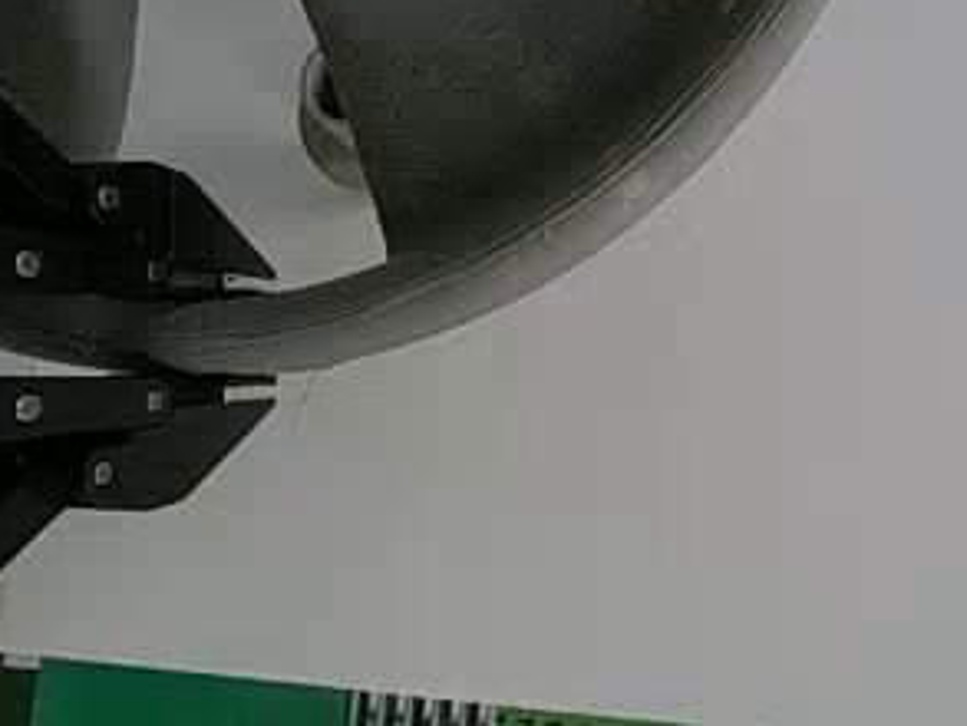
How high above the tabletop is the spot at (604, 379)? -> 0.0 cm
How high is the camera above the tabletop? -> 39.0 cm
